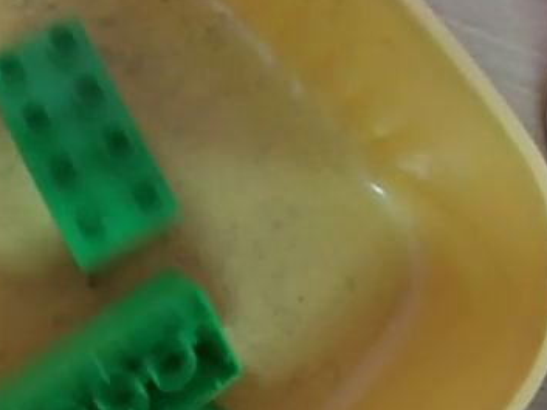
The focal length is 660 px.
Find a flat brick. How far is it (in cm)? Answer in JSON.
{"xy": [75, 141], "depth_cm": 17.2}
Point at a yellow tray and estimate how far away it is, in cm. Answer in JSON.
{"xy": [495, 234], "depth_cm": 16.8}
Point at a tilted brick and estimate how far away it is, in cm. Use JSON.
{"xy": [112, 382], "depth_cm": 15.8}
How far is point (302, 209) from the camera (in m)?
0.201
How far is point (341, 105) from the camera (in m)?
0.196
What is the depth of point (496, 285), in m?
0.168
